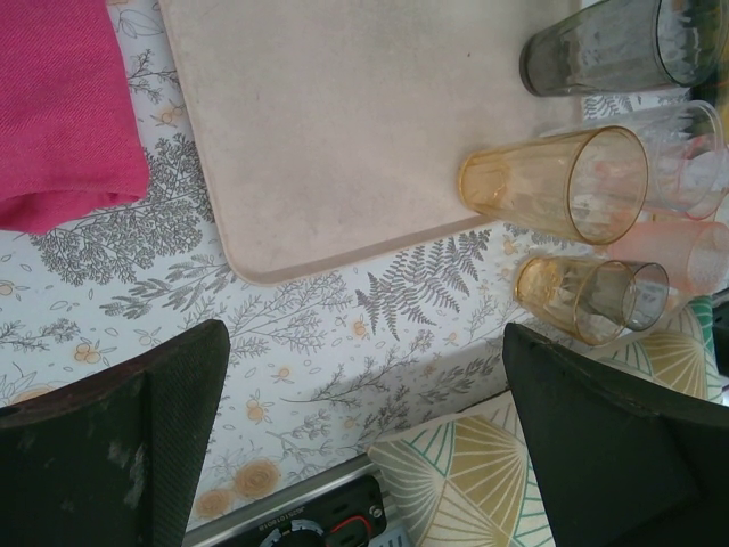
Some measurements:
Input: Tell the distance of the fingers tips to the patterned pillow near (457, 472).
Output: My estimate: 273 mm.
Input: Please estimate the fingertips' distance from the pale pink-beige tray near (340, 111).
Output: The pale pink-beige tray near (340, 111) is 262 mm away.
Input: Is the bright pink cloth near (72, 154) still farther away than 200 mm along the line the tool tip is pointing? Reply YES or NO.
Output: NO
Input: am i left of the bright pink cloth near (72, 154)
Reply YES or NO.
Output: NO
